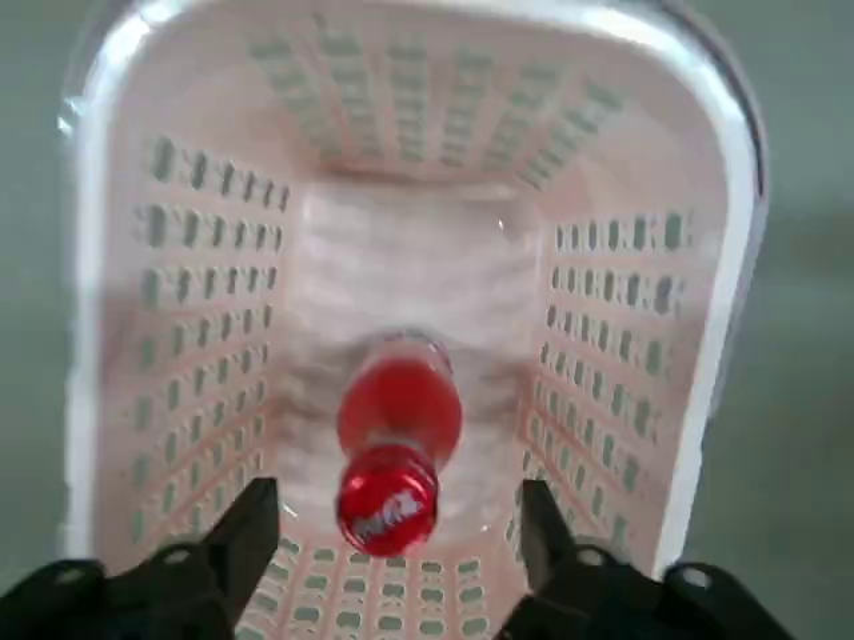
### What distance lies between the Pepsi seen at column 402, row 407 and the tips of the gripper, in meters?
0.037 m

